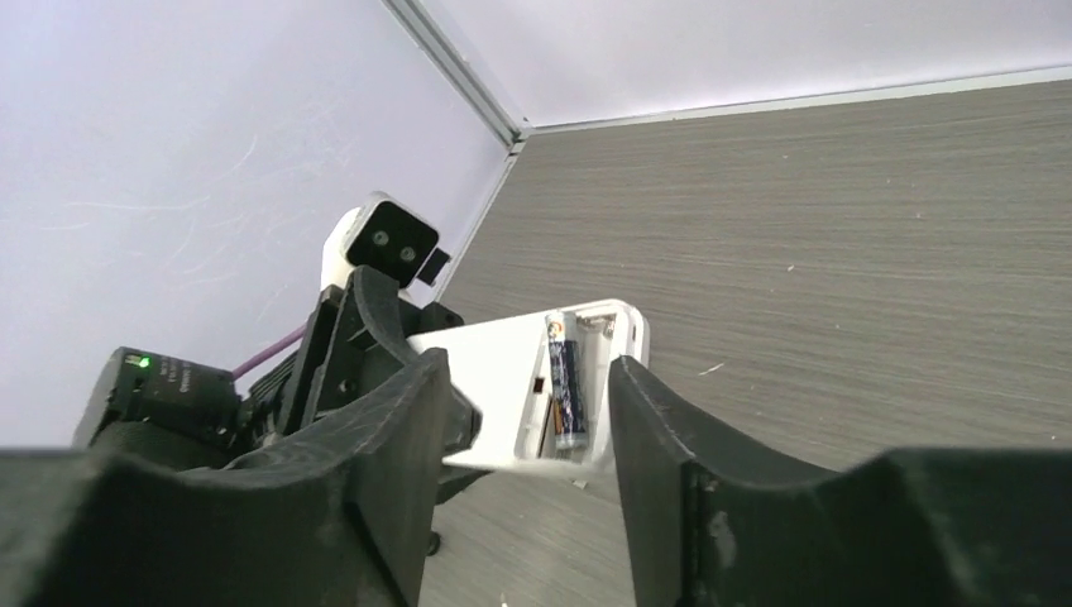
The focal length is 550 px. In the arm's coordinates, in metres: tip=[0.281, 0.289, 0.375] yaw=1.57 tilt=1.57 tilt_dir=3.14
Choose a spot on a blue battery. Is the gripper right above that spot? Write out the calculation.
Blue battery: pixel (568, 397)
Going straight down, the gripper lands at: (564, 395)
Error right in the picture ≈ 0.001 m
Error up in the picture ≈ -0.001 m
Picture right, in the arm's axes = (cos(yaw), sin(yaw)) = (cos(1.57), sin(1.57)) = (0.001, 1.000)
Picture up, in the arm's axes = (-sin(yaw), cos(yaw)) = (-1.000, 0.001)
Move = error right × picture right + error up × picture up = 0.001 × (0.001, 1.000) + (-0.001) × (-1.000, 0.001) = (0.001, 0.001) m
Goal = tip + move = (0.281, 0.289) + (0.001, 0.001) = (0.282, 0.290) m
Length of the move = √(0.001² + 0.001²) = 0.001 m
Lined up (within 0.02 m)? 0.001 < 0.02, so yes
